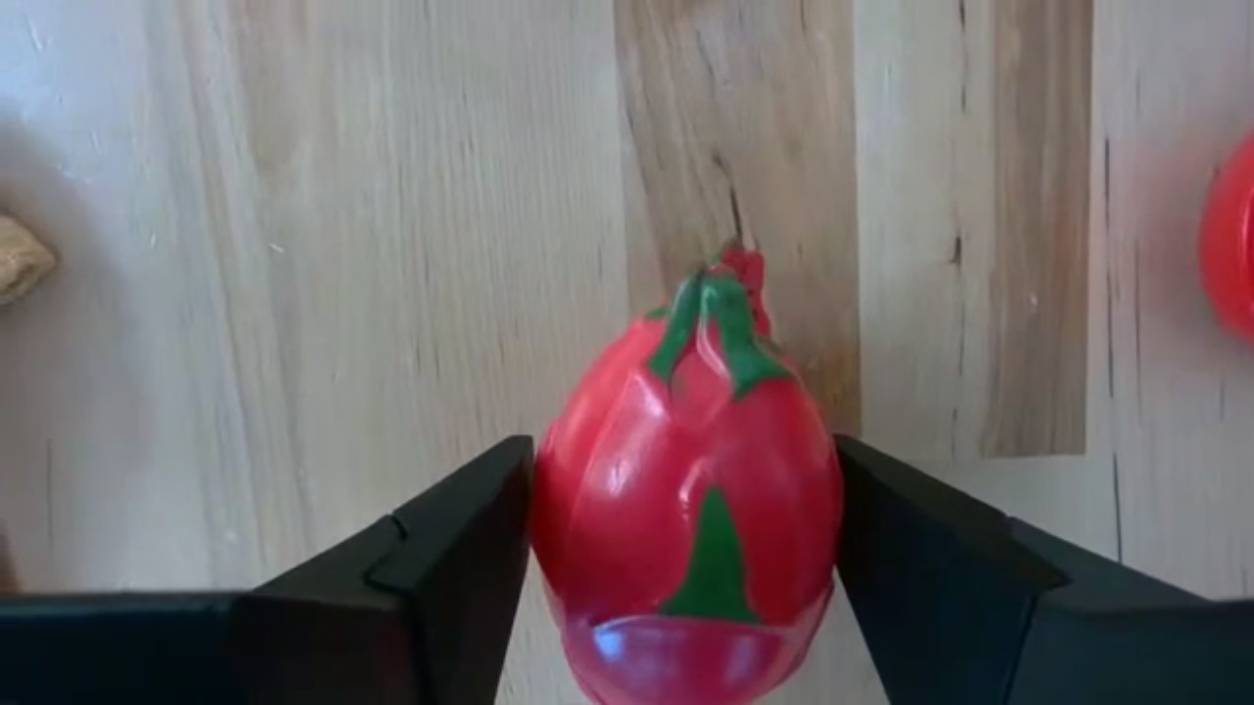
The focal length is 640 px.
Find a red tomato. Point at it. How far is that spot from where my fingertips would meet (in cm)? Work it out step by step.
Where the fingertips would meet: at (690, 469), depth ≈ 11.0 cm
Red tomato: at (690, 498), depth ≈ 7.5 cm
Ahead = object depth − fingertip depth = 7.5 − 11.0 = -3.5 cm
Right of the fingertips ≈ -0.3 cm
Down from the fingertips ≈ -0.3 cm
Distance = √(ahead² + right² + down²) = √((-3.5)² + (-0.3)² + (-0.3)²) = 3.5 cm
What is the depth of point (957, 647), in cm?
7.0
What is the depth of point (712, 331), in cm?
7.9
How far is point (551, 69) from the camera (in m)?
0.110
